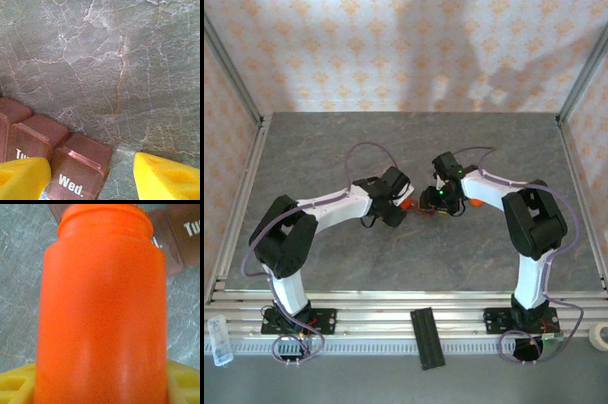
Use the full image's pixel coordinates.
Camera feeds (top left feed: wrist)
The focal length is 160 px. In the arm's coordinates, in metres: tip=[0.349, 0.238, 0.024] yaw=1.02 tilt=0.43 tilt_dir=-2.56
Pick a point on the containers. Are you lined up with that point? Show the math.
Containers: at (36, 138)
Where the gripper would land: (88, 159)
Gap right in the picture ~ -0.024 m
Gap up in the picture ~ 0.016 m
Picture right, in the arm's axes = (cos(yaw), sin(yaw)) = (cos(1.02), sin(1.02)) = (0.523, 0.852)
Picture up, in the arm's axes = (-sin(yaw), cos(yaw)) = (-0.852, 0.523)
Move = gap right * picture right + gap up * picture up = -0.024 * (0.523, 0.852) + 0.016 * (-0.852, 0.523) = (-0.026, -0.012) m
New position = tip + move = (0.349, 0.238) + (-0.026, -0.012) = (0.323, 0.226) m
Distance to move = sqrt((-0.026)**2 + (-0.012)**2) = 0.029 m
Lined up (within 0.02 m)? 0.029 >= 0.02, so no
